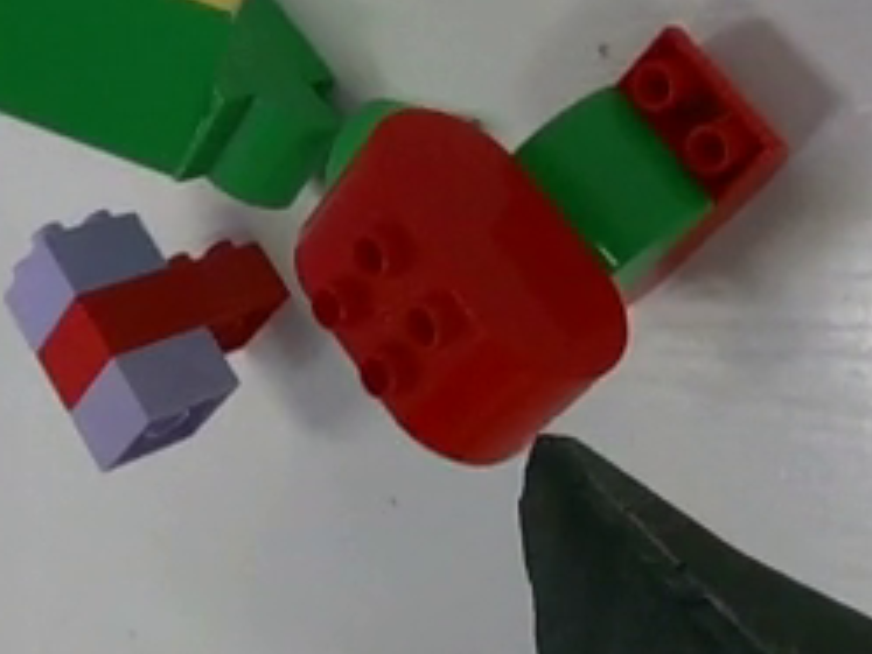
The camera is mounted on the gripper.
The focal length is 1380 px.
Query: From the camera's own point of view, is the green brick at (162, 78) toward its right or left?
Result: Left
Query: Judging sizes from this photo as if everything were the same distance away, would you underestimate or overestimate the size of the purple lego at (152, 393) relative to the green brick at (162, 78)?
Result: Underestimate
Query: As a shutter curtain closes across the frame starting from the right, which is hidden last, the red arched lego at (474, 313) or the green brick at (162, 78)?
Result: The green brick
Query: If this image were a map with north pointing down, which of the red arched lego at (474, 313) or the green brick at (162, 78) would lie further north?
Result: The red arched lego
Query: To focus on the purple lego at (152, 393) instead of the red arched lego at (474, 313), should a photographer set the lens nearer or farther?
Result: Farther
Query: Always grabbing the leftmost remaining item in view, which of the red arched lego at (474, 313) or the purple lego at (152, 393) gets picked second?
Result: The red arched lego
